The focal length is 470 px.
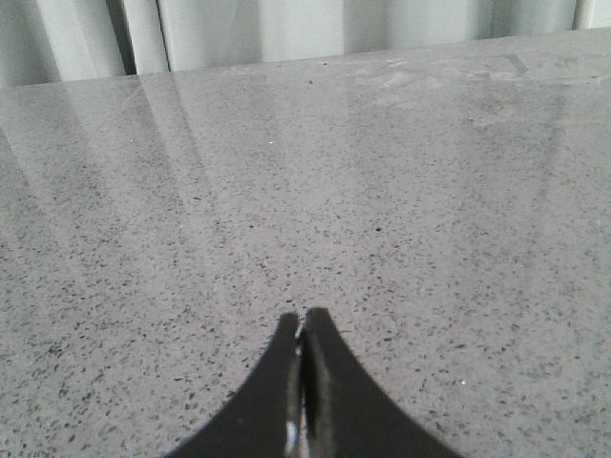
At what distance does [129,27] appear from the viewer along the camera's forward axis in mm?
594

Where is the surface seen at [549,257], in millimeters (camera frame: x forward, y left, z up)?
(230, -120, -19)

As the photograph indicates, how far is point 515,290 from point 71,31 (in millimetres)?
609

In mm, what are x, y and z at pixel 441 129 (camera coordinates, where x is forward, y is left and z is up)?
(377, -111, 71)

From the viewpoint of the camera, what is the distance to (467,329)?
0.641ft

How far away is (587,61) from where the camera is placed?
489 millimetres

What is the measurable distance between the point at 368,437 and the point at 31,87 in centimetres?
68.3

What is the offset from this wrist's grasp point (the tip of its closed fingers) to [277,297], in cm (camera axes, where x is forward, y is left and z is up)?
(10.7, 1.5, -0.6)

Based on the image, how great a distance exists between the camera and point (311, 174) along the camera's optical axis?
1.087 ft

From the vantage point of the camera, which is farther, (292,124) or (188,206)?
(292,124)

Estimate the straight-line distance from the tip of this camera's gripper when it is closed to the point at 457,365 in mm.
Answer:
89

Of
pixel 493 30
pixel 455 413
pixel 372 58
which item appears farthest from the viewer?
pixel 493 30

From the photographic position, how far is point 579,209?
0.26 m

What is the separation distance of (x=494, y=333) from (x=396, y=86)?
343 millimetres

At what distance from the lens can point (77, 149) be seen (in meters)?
0.41

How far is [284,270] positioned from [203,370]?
0.07m

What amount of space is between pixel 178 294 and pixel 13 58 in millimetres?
569

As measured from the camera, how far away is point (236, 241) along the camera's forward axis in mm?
267

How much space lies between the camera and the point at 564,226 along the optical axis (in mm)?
250

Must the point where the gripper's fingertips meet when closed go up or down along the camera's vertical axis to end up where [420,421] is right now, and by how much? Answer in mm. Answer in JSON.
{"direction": "down", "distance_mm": 38}

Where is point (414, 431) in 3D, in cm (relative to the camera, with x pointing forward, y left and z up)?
(6.6, -1.6, -3.0)

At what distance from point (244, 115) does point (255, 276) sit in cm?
24.9

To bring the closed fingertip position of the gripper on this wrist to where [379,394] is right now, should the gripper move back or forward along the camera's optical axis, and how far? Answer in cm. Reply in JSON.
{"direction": "back", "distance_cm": 4.0}

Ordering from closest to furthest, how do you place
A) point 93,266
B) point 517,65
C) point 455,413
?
point 455,413 < point 93,266 < point 517,65

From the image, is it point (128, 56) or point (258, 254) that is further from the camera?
point (128, 56)

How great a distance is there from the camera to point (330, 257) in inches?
9.67

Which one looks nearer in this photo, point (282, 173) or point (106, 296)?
point (106, 296)
